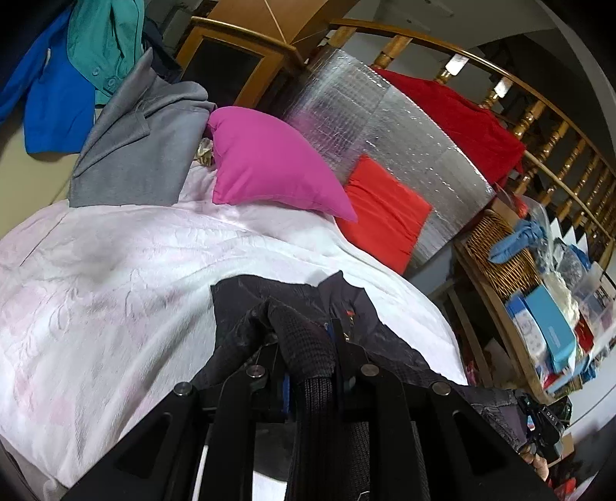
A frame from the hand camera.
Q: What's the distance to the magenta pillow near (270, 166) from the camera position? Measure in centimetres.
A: 44.5 centimetres
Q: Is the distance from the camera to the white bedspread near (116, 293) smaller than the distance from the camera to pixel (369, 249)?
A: Yep
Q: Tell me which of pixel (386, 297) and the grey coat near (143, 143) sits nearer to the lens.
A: The grey coat near (143, 143)
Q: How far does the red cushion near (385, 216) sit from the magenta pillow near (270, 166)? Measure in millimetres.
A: 599 millimetres
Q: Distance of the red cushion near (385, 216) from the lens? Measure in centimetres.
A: 90.1 centimetres
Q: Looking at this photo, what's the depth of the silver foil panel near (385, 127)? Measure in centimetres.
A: 82.6 centimetres
